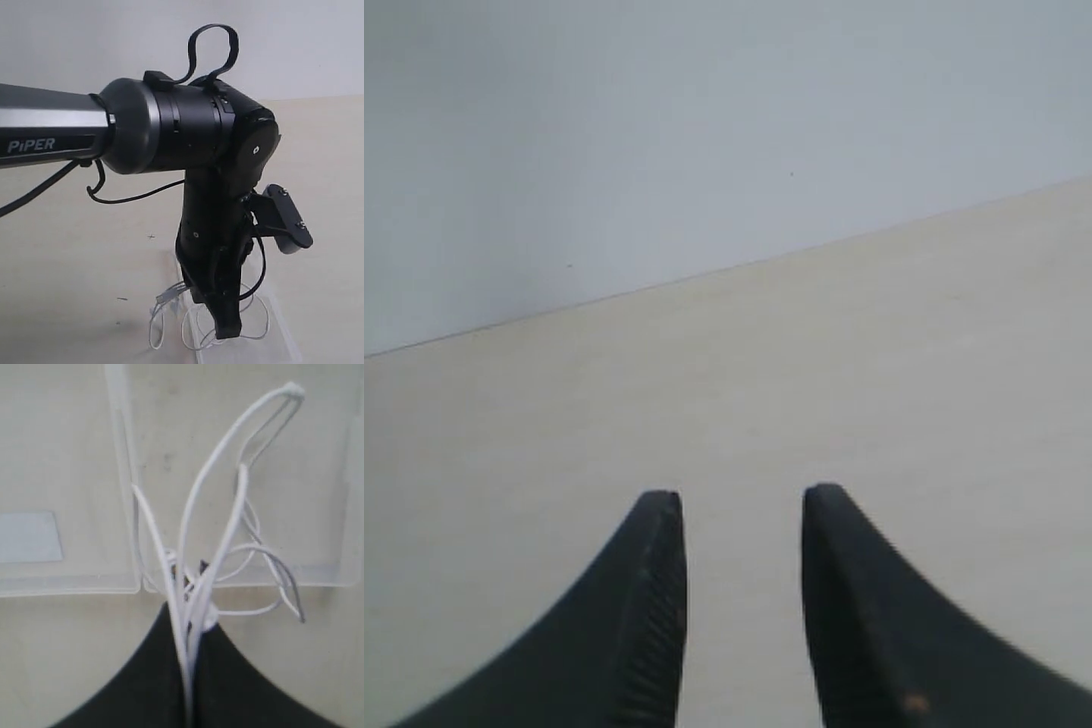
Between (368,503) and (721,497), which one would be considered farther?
(368,503)

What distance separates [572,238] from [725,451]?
0.23 m

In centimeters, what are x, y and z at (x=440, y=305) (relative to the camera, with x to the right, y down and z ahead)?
(-25.3, -5.2, 66.2)

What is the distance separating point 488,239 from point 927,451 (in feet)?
1.27

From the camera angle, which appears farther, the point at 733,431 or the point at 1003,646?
the point at 733,431

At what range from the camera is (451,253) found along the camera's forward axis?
62.4 centimetres

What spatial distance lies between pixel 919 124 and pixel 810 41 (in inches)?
4.80

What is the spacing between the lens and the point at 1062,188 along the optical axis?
0.68 metres

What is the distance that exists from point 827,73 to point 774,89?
0.136 feet

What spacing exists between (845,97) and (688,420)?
0.28m

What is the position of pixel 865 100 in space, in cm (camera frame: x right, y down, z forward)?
(10.7, -20.6, 58.0)

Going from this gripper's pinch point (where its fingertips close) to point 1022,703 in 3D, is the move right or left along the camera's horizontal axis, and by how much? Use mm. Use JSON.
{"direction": "right", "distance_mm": 22}

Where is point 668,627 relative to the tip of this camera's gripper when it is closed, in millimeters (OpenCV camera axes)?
(-10, 5, -22)

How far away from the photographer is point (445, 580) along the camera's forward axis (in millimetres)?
500

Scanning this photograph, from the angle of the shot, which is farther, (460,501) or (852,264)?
(852,264)

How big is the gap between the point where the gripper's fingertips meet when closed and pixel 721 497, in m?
0.39

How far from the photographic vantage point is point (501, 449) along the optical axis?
0.58 m

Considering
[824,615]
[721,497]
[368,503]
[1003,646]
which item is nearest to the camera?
[1003,646]

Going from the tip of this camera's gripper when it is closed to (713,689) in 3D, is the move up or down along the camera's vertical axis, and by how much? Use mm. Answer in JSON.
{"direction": "down", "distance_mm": 146}

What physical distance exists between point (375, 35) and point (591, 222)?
0.20 metres

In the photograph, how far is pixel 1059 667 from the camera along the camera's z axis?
1.264 ft

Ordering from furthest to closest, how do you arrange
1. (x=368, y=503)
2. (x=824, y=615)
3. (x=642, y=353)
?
(x=642, y=353)
(x=368, y=503)
(x=824, y=615)

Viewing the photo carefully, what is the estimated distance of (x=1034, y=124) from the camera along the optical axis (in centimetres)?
62.0

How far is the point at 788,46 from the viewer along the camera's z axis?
540 mm

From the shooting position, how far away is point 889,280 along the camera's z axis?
2.073 ft

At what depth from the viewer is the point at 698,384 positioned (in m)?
0.59

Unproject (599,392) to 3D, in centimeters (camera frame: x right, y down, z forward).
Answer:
(-10.3, 2.2, 60.1)
